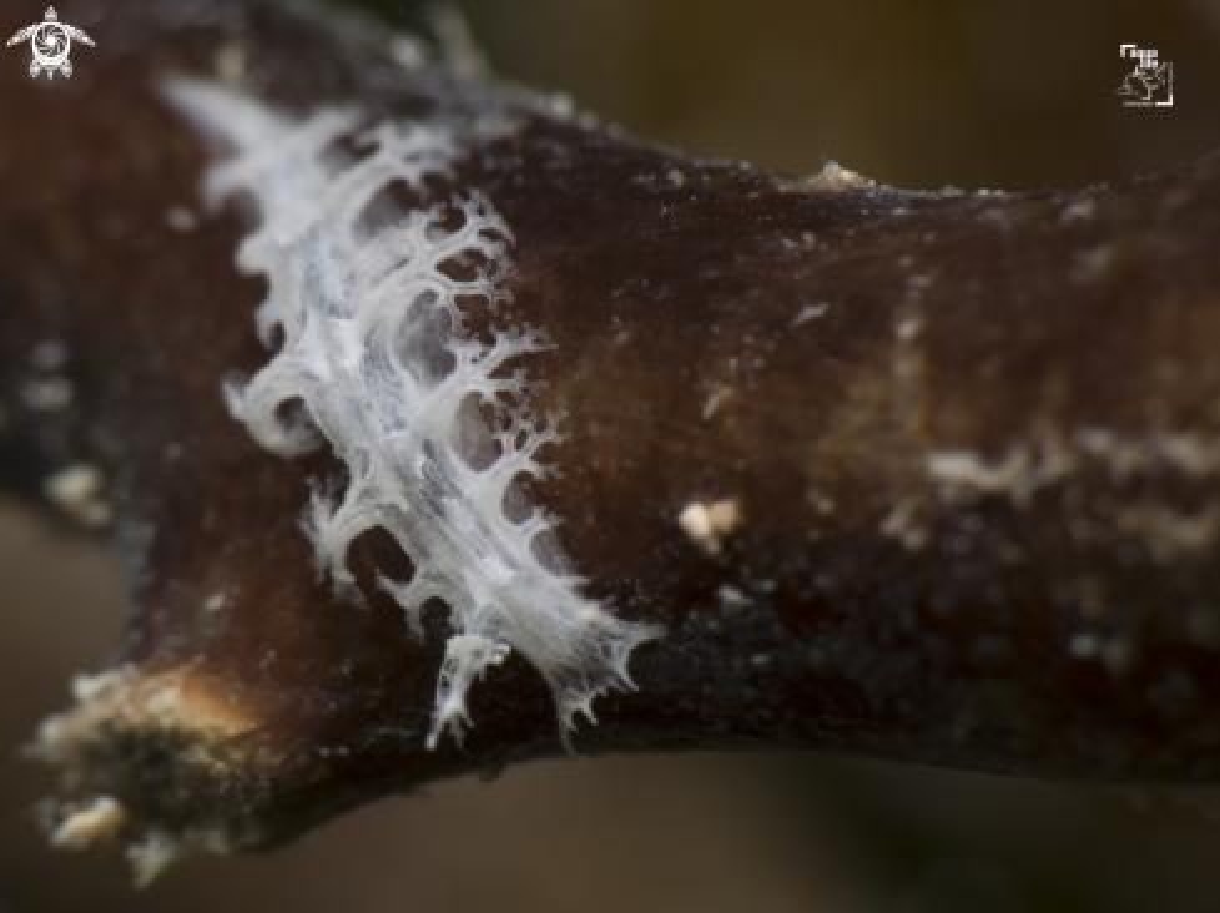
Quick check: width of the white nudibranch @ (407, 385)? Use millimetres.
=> About 7 millimeters
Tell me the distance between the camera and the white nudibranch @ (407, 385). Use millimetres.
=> About 30 millimeters
